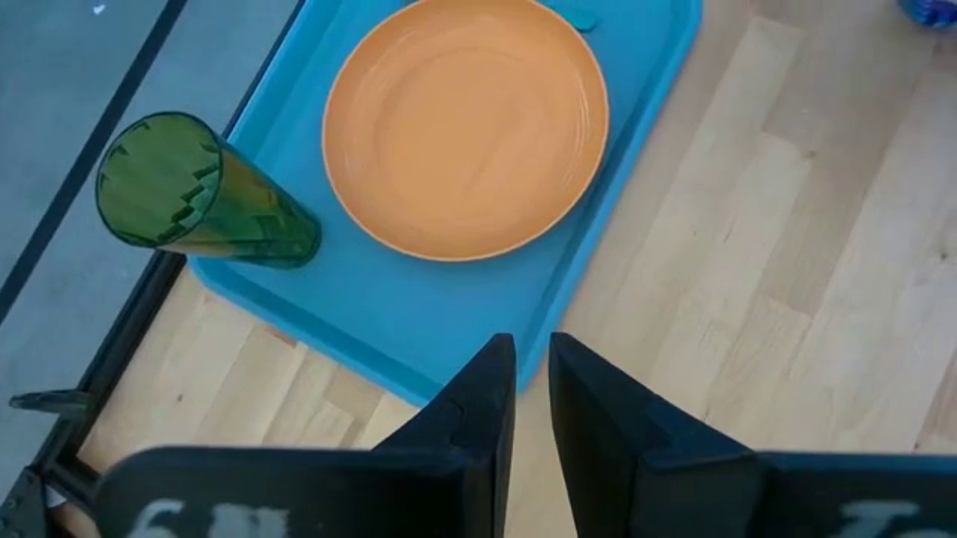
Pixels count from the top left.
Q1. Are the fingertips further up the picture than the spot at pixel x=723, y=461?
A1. Yes

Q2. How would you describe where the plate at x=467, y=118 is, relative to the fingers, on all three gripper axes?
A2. Left by 0.025 metres / up by 0.038 metres / forward by 0.364 metres

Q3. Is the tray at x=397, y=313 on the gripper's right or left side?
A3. Left

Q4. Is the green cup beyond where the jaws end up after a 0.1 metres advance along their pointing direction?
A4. Yes

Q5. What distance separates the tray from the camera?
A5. 0.426 metres

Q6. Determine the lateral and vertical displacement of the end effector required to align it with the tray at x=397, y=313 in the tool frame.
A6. Left by 0.086 metres / down by 0.122 metres

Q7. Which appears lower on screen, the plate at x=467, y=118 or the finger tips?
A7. The finger tips

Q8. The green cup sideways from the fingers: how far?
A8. Left by 0.232 metres

